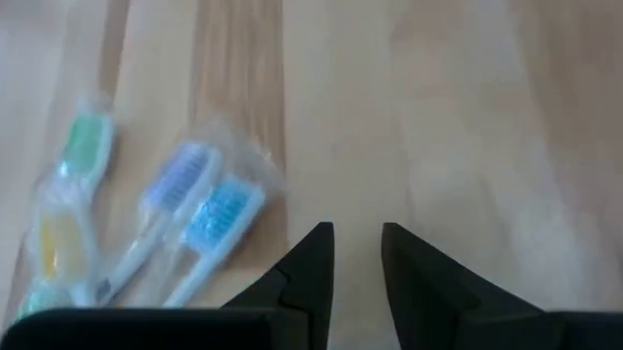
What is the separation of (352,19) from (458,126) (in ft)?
0.21

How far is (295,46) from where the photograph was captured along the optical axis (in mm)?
150

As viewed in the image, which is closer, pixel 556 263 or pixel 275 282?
pixel 275 282

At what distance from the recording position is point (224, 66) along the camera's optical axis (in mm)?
160

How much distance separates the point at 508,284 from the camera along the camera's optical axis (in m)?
0.10

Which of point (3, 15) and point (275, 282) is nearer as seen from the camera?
point (275, 282)

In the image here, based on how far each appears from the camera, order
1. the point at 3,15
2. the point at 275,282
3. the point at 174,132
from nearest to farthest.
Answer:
1. the point at 275,282
2. the point at 174,132
3. the point at 3,15

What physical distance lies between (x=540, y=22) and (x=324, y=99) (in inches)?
3.11

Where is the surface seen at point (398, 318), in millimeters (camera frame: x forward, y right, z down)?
(88, 22, 36)

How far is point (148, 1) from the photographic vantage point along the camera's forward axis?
0.19m

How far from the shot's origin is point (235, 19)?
6.57 inches

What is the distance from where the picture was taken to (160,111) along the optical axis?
165 mm

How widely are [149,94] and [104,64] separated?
0.135 feet

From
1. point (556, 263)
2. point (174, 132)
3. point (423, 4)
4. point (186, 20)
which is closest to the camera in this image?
point (556, 263)

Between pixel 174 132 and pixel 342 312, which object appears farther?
pixel 174 132

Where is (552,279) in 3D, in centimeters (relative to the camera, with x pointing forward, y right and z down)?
(9.6, 6.7, 2.9)

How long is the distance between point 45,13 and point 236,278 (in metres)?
0.21

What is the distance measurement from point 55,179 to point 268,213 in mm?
116

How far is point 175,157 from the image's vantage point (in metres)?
0.13

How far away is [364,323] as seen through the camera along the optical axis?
109 millimetres

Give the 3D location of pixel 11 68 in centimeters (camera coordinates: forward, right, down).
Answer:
(21.6, -17.7, -6.3)

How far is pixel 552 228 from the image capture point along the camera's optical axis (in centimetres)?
9.9

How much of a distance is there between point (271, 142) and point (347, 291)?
0.06 m
